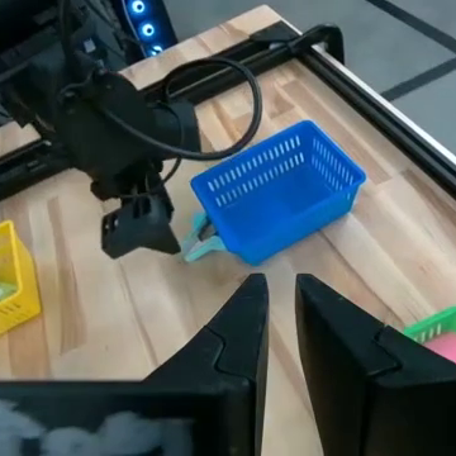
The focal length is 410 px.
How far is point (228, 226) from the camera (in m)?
0.47
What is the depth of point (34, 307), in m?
0.45
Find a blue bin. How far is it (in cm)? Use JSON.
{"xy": [279, 190], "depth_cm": 49.0}
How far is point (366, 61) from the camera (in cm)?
202.6
